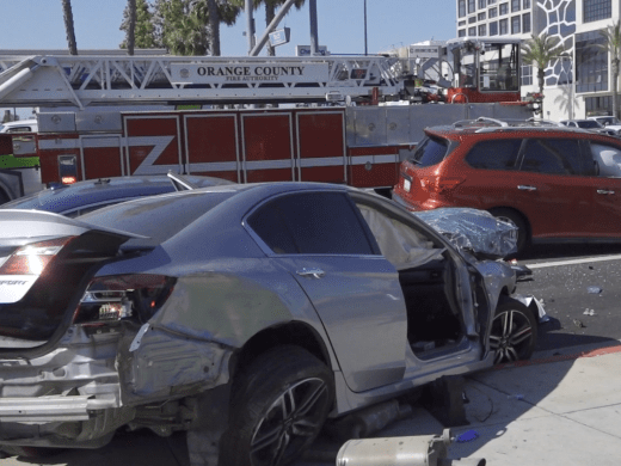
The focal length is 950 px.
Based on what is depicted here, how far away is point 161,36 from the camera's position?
50.4 metres

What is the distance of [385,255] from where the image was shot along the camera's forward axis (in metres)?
6.14

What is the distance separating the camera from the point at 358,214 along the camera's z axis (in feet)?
18.9

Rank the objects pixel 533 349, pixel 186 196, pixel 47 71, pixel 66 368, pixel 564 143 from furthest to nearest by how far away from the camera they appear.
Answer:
pixel 47 71 → pixel 564 143 → pixel 533 349 → pixel 186 196 → pixel 66 368

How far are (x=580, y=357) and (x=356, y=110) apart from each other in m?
10.7

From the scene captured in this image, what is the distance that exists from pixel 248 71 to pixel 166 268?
52.7 ft

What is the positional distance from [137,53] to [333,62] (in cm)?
466

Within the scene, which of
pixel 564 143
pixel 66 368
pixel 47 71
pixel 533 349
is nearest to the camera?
pixel 66 368

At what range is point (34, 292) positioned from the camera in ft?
14.1

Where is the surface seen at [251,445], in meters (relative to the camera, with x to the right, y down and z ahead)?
(-0.30, 1.07, 4.83)

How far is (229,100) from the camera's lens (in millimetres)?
20173

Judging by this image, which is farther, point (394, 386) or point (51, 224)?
point (394, 386)

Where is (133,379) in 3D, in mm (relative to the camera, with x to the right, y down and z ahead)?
(-778, 645, 4259)

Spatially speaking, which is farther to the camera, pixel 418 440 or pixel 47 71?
pixel 47 71

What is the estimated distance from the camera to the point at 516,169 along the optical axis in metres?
12.2

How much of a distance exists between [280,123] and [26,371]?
41.7 feet

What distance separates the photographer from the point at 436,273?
21.0 feet

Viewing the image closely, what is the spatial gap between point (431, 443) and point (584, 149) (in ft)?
28.4

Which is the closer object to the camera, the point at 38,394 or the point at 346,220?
the point at 38,394

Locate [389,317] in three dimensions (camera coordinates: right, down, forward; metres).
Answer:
(0.46, 0.49, 5.54)

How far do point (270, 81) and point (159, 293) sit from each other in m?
16.3

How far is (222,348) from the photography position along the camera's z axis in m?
4.60

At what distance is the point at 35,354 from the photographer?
4.29 meters
